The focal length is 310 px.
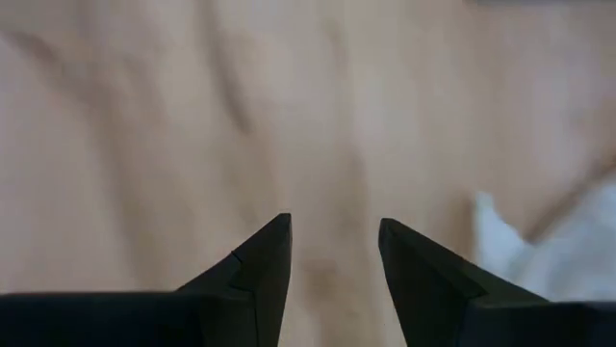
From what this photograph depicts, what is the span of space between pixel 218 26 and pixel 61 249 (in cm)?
14.4

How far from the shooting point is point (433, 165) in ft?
0.584

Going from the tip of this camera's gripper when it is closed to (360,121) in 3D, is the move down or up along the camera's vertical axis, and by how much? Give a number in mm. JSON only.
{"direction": "up", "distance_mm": 48}

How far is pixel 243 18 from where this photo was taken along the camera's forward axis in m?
0.160

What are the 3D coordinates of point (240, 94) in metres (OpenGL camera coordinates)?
(-0.036, 0.042, -0.164)

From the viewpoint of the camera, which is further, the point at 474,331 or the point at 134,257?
the point at 134,257

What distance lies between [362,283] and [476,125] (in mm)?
113

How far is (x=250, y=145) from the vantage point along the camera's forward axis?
16.7 centimetres

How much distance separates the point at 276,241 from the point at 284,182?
0.091m

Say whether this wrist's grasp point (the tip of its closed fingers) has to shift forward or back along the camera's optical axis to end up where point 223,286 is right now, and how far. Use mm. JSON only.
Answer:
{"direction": "back", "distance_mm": 51}

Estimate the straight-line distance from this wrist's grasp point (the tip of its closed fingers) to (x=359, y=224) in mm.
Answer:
72

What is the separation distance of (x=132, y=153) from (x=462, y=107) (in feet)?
0.600

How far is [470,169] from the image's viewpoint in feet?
0.592

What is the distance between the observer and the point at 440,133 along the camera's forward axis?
0.177 meters

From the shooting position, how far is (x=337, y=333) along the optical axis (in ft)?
0.602

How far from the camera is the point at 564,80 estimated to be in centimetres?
18.0

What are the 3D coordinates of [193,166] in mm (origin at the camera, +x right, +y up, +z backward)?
(-61, 5, -166)

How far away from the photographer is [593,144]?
0.186 metres

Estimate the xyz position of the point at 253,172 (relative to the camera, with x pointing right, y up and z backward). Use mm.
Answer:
(-30, 2, -169)

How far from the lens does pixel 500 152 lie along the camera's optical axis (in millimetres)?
181

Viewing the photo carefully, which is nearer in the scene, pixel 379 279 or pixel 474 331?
pixel 474 331

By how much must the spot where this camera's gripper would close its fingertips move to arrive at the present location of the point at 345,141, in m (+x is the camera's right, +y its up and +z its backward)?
(0.009, 0.037, -0.063)

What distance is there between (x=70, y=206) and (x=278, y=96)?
124mm

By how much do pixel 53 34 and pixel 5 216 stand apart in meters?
0.096
